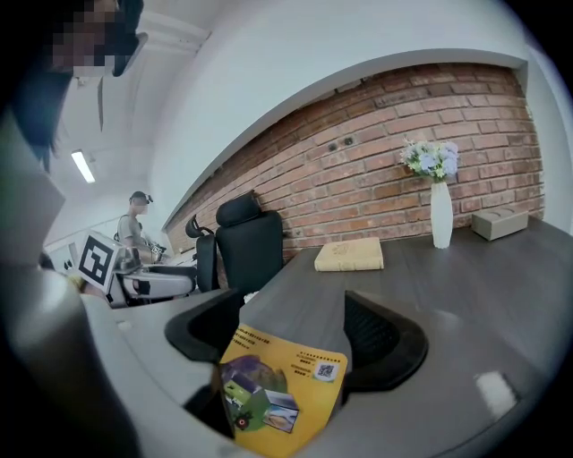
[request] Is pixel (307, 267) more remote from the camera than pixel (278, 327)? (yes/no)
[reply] yes
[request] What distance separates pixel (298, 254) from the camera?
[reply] About 68.9 centimeters.
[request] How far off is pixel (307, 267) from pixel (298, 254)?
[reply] It comes to 15.8 centimeters.
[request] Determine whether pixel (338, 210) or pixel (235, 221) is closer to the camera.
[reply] That's pixel (338, 210).
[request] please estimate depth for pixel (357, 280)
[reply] Pixel (357, 280) sits about 35.5 centimeters away.
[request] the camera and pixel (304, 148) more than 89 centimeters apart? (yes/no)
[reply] no
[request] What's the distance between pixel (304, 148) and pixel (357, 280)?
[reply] Roughly 58.4 centimeters in a straight line.
